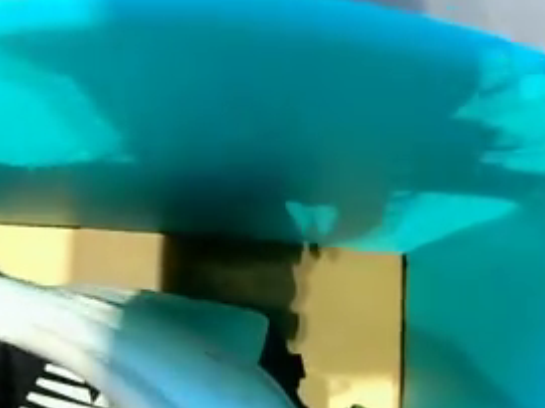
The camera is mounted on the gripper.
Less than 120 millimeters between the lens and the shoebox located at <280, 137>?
Yes
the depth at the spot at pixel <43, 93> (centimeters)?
6.9 centimeters from the camera.
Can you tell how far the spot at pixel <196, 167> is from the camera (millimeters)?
It's 104 millimeters away.
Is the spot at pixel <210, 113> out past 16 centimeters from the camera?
No
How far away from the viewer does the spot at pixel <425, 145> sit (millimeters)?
84 millimeters, roughly.
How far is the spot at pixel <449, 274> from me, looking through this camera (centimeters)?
It's about 14.1 centimeters away.
